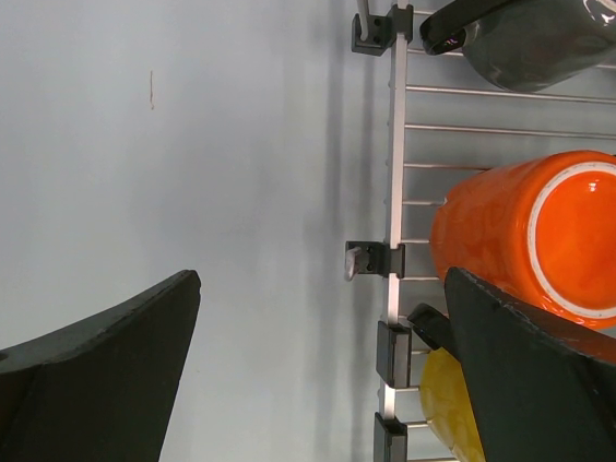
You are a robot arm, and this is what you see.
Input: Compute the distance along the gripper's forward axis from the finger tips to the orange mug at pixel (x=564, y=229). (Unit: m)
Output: 0.038 m.
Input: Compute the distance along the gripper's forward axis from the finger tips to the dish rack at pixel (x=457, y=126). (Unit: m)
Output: 0.168 m.
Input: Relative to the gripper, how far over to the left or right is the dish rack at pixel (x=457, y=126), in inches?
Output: Right 3.8 in.
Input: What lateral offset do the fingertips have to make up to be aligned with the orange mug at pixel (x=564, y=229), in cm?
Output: Right 10.8 cm.
